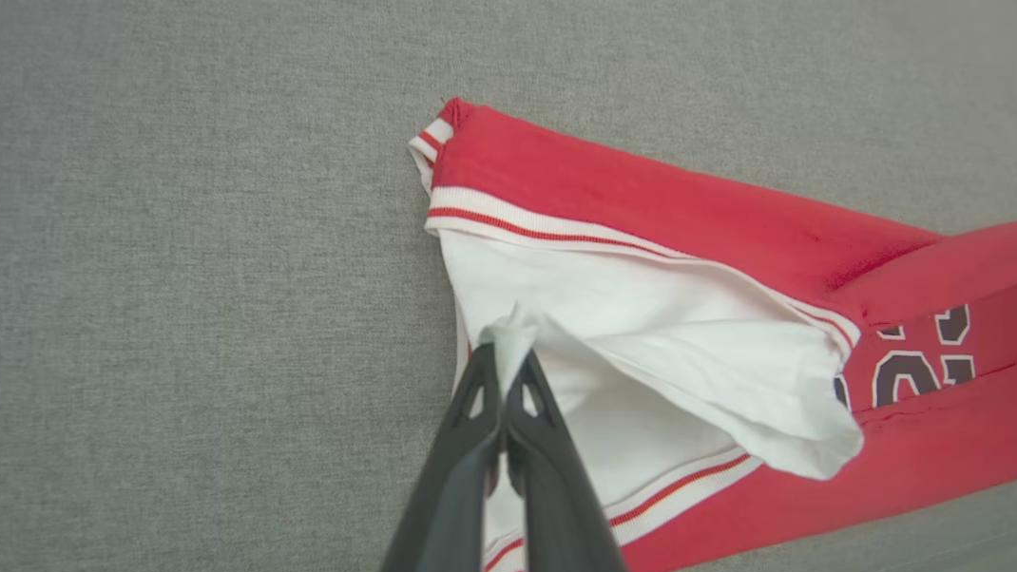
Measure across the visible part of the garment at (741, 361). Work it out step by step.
Physical span ≈ 17.7 cm
Endpoints: (707, 560), (772, 191)
Span in pixels = √((772 - 707)² + (560 - 191)²) = 375 px
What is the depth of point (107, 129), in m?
0.172
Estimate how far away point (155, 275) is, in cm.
16.4
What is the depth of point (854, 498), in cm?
21.6
